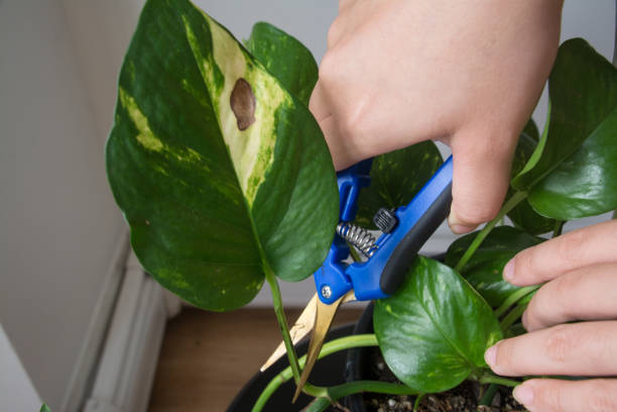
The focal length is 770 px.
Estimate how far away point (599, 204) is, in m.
0.323
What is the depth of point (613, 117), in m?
0.330
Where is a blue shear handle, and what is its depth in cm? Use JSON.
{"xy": [403, 238], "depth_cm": 32.0}
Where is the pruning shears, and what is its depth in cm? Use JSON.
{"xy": [376, 253], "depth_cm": 32.6}
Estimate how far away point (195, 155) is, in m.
0.268
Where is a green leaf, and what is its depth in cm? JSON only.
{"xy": [435, 328], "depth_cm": 32.9}
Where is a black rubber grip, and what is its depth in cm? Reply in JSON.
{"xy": [414, 242], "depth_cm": 32.0}
